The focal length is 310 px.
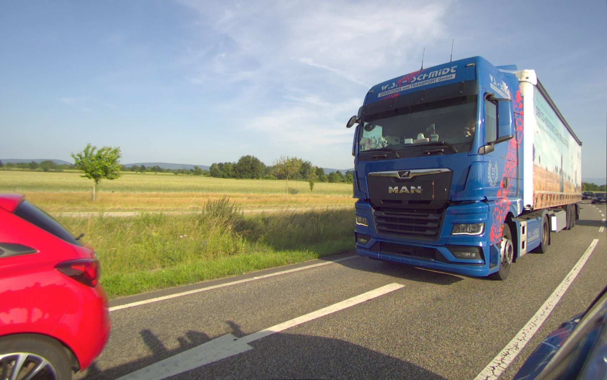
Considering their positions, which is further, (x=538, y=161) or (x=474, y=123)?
(x=538, y=161)

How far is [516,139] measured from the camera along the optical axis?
18.9 feet

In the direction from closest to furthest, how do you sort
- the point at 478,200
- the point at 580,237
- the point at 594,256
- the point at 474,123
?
the point at 478,200, the point at 474,123, the point at 594,256, the point at 580,237

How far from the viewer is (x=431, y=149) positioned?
200 inches

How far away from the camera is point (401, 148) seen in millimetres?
5506

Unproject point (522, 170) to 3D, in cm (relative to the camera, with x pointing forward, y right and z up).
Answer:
(624, 444, 30)

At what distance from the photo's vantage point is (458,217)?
4.81 meters

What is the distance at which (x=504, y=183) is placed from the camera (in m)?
5.18

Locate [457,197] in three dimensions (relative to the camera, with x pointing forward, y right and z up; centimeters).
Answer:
(480, 242, -16)

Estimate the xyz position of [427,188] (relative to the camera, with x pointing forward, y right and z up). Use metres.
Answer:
(5.14, 2.10, -0.04)

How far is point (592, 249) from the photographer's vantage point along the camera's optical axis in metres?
8.26

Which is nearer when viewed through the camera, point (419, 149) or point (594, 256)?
point (419, 149)

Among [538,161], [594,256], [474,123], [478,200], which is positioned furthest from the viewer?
[594,256]

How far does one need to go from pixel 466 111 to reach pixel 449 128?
63 centimetres

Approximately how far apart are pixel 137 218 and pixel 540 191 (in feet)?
40.3

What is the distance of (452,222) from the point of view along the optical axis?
16.0 ft

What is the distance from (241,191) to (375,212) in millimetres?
43237

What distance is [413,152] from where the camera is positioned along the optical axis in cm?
531

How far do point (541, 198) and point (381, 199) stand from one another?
399 centimetres

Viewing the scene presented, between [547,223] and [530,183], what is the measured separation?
8.12 ft

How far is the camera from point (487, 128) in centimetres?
476

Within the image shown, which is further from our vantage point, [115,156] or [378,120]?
[115,156]

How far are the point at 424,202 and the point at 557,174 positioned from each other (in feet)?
21.1
